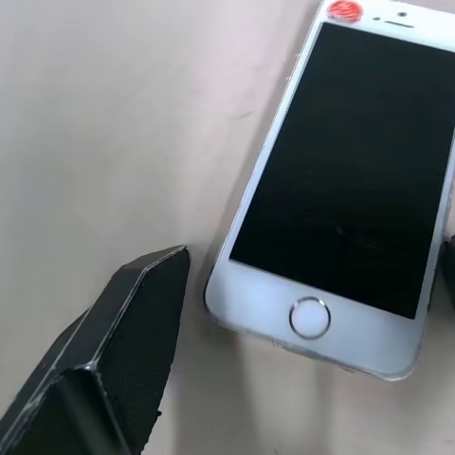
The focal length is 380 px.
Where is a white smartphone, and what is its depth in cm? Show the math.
Position in the image: (324, 270)
Edges: (262, 147), (447, 205)
Size in pixels = √((447 − 262)² + (205 − 147)²) = 194 px
Actual size ≈ 5.1 cm
Distance = focal length × actual size / size in pixels = 380 × 5.1 / 194 = 10.0 cm
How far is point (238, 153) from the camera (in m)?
0.113
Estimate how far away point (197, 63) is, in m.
0.122
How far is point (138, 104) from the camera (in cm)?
11.8
